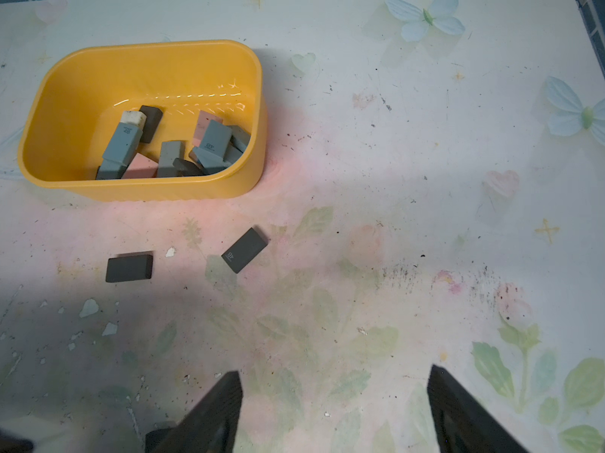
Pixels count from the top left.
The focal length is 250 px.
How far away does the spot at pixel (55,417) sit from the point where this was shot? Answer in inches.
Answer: approx. 10.9 in
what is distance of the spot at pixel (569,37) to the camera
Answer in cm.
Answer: approx. 32.3 cm
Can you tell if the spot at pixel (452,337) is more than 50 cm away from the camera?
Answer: no
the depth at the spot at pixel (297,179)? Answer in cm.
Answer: approx. 31.4 cm
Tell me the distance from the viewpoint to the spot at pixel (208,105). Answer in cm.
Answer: approx. 36.1 cm
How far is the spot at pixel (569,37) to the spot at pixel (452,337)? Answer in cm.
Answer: approx. 41.9 cm
